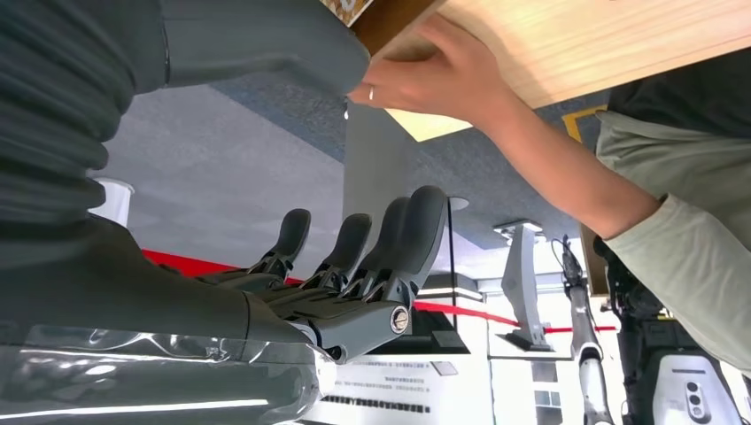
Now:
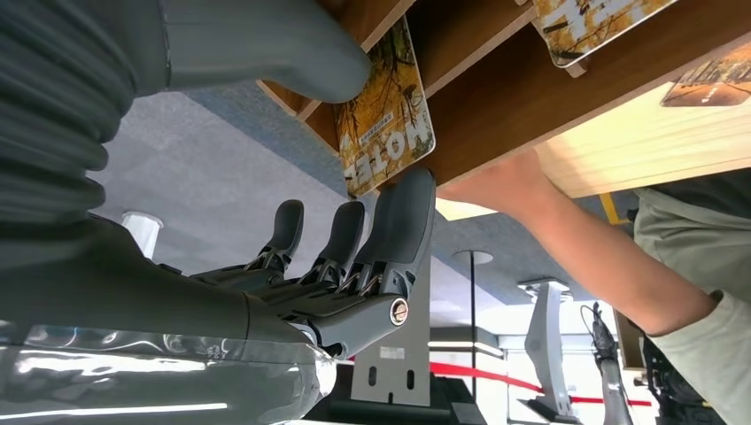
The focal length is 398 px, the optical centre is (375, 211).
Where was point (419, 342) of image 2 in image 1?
hidden
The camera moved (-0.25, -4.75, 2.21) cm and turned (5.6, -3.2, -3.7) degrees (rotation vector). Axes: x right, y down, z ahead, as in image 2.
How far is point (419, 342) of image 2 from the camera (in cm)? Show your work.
In image 1: hidden, so can't triangulate
Estimated depth ~ 101.0 cm
